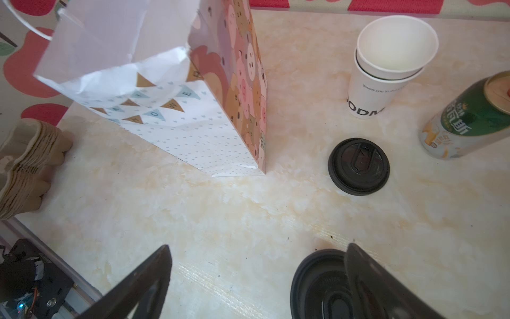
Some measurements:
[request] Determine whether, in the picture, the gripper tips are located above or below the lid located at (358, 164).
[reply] below
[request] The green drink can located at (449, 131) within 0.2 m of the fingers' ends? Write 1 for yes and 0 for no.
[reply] 0
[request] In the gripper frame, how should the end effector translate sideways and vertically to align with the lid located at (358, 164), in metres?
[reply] 0.163 m right, 0.057 m down
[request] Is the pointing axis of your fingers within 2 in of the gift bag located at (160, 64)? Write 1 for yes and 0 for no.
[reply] 0
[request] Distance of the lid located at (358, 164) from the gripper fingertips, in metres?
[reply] 0.250 m
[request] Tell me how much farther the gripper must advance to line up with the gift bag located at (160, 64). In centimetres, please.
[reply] 5.0 cm
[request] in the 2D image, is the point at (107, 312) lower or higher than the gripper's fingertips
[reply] lower
